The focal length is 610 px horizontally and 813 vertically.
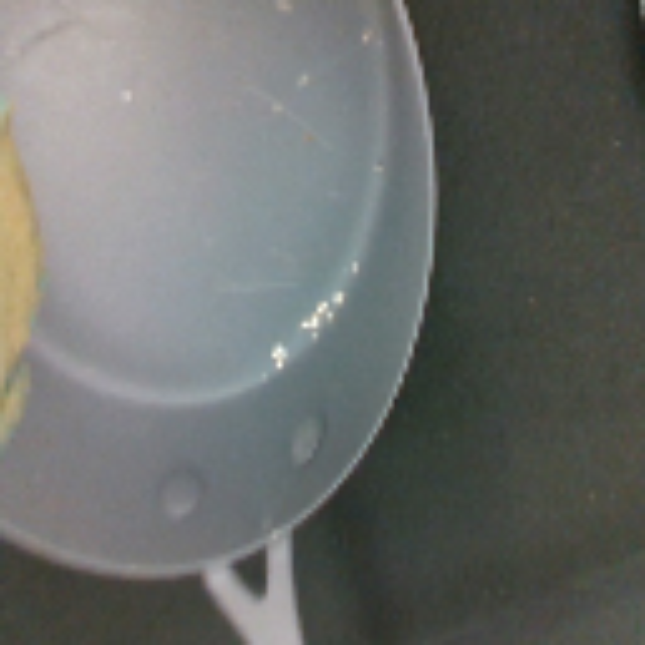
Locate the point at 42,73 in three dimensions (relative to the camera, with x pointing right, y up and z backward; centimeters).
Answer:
(-6.5, 4.4, -14.4)

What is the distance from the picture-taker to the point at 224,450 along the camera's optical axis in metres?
0.159

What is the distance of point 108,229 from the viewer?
155 mm

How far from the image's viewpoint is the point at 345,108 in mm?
146

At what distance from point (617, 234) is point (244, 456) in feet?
0.344

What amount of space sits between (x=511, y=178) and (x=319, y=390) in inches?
2.46

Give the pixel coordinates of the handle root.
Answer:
(254,597)

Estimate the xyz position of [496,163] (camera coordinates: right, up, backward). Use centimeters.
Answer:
(4.3, 3.1, -15.2)

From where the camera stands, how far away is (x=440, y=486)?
193 millimetres

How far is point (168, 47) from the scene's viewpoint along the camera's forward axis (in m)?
0.141

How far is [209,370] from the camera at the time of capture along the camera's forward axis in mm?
164

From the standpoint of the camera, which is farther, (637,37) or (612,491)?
(612,491)

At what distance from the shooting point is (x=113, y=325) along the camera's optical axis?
0.526ft

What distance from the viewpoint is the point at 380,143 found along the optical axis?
14.7 cm

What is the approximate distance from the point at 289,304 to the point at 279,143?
32 millimetres

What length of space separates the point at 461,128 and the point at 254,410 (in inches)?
2.94
